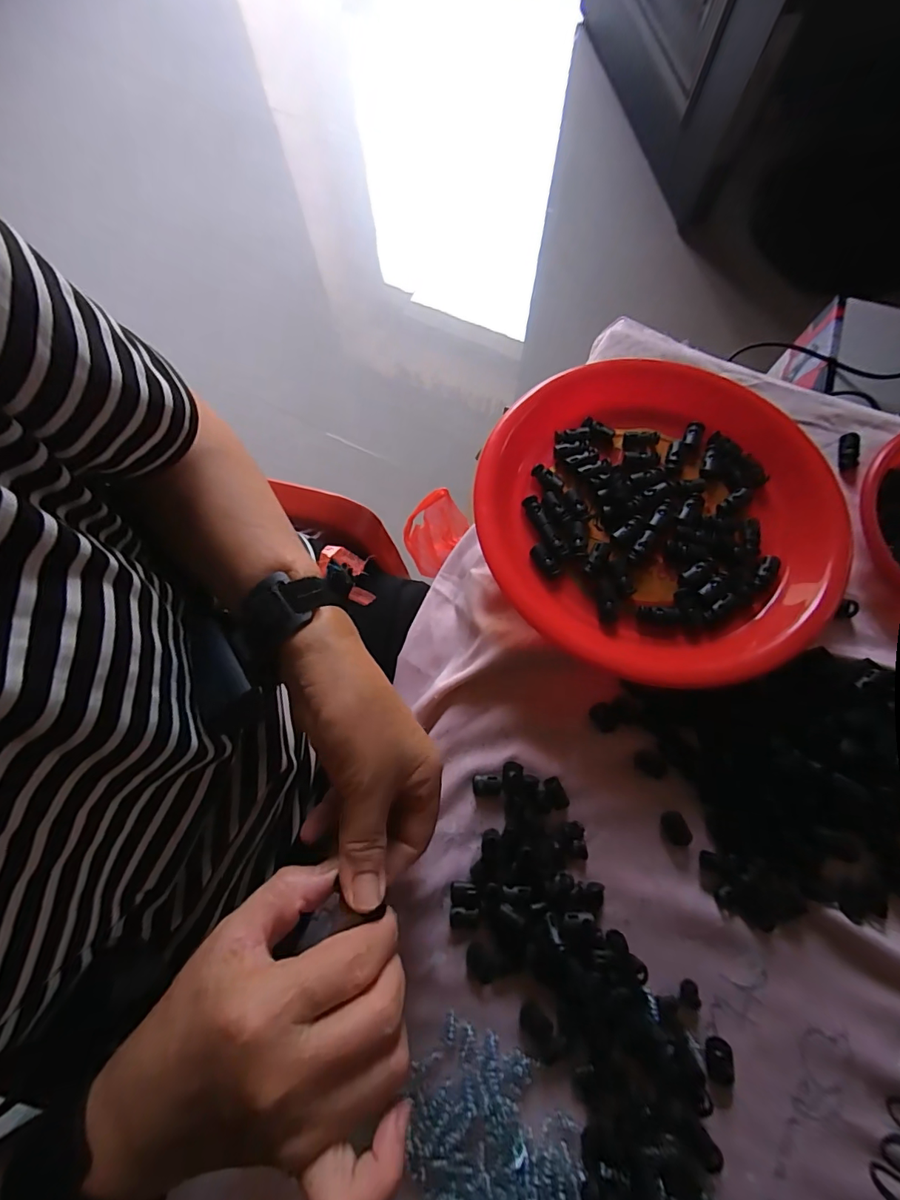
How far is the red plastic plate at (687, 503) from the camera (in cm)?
34.7
